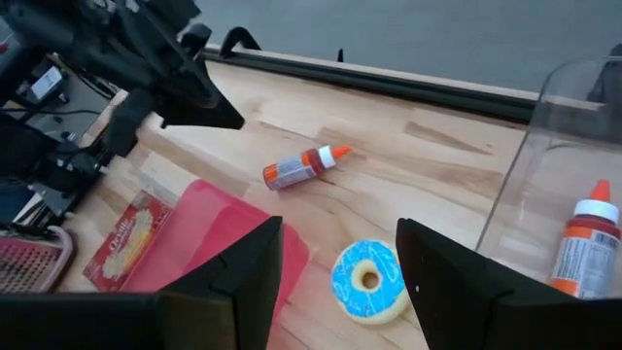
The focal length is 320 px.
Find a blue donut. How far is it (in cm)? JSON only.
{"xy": [367, 256], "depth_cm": 32.4}
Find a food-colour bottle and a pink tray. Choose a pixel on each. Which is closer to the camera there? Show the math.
Food-colour bottle: pixel (307, 164), depth ≈ 40.5 cm
Pink tray: pixel (212, 219), depth ≈ 46.4 cm
Compare the depths: 40.5 < 46.4
Closer: food-colour bottle
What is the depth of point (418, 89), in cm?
41.3
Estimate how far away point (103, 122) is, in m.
0.741
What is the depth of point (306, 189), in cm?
42.8
